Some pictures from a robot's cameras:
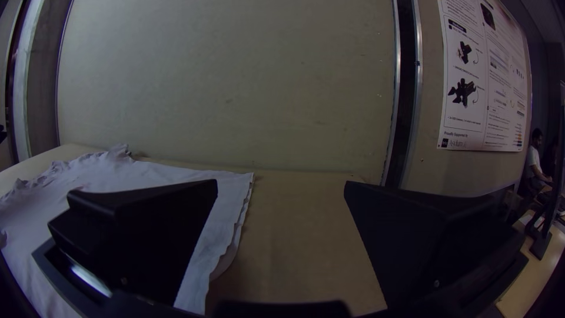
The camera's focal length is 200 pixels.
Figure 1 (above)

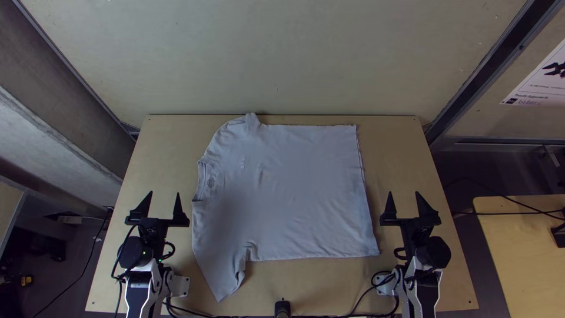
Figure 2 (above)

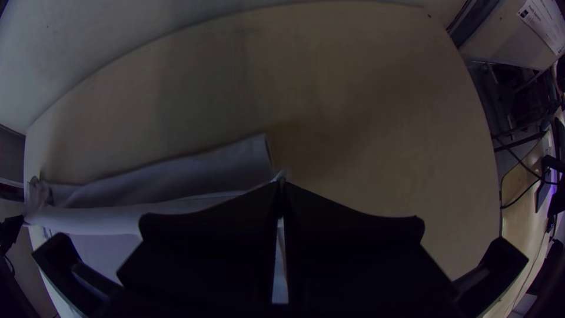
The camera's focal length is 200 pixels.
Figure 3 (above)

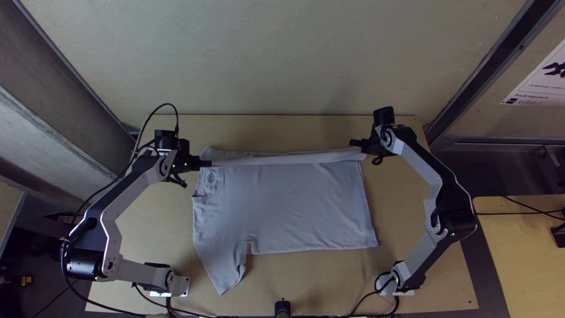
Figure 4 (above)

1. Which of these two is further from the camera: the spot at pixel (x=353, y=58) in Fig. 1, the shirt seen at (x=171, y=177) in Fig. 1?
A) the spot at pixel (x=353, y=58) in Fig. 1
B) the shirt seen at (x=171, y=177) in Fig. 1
A) the spot at pixel (x=353, y=58) in Fig. 1
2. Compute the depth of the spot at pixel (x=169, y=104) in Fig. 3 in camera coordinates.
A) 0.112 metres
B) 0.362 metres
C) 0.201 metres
C) 0.201 metres
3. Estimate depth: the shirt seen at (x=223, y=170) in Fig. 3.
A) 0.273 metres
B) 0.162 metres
B) 0.162 metres
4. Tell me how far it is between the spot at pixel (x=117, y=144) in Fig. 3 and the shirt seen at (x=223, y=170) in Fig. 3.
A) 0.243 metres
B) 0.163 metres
B) 0.163 metres
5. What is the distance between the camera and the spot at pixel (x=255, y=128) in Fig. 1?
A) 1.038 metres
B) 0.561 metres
B) 0.561 metres
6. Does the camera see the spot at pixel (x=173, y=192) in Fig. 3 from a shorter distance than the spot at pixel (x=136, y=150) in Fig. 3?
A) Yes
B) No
A) Yes
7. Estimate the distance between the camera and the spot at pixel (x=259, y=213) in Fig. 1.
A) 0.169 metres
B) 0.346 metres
B) 0.346 metres
